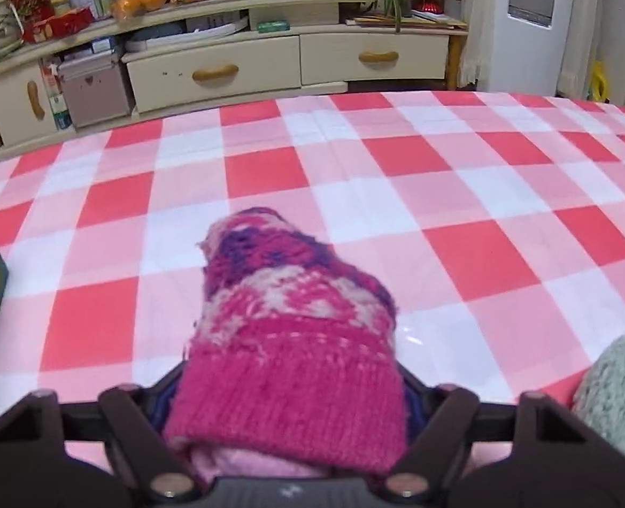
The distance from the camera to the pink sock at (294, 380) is 89 mm.
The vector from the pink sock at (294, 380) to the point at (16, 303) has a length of 187 mm.
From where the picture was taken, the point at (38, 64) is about 905 mm away.
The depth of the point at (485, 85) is 1235 mm.
